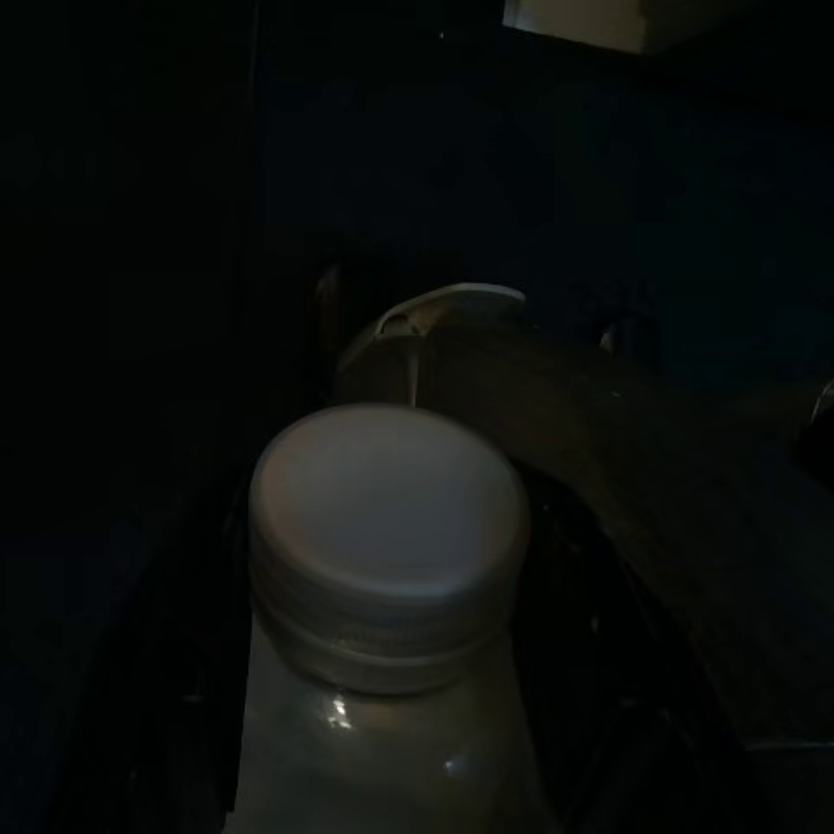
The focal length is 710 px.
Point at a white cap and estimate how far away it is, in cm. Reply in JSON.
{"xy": [391, 516], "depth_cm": 8.4}
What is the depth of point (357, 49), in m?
0.514
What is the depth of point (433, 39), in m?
0.522
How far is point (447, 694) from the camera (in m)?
0.087
